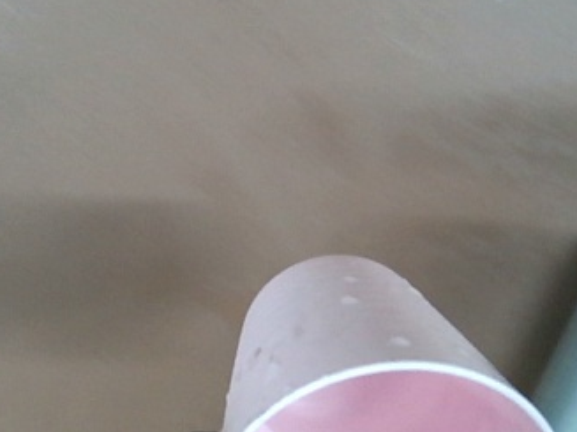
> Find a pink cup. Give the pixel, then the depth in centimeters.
(x=401, y=409), 21.4 centimetres
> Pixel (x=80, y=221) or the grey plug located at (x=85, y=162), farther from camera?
This image doesn't seem to have a grey plug in it.
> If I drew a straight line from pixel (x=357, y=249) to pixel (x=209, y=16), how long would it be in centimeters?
13.2 centimetres
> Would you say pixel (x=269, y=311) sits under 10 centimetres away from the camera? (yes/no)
No
